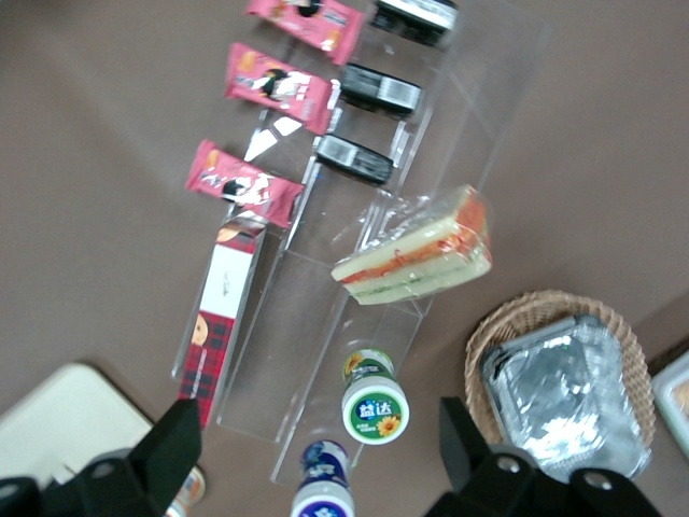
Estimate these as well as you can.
The object referred to as the green-lidded cup located at <377, 410> is roughly 3.4 inches long.
Measured from the camera, the closer of the red biscuit box located at <215, 334> and the green-lidded cup located at <377, 410> is the green-lidded cup.
The real width of the green-lidded cup located at <377, 410> is roughly 2.0 inches.
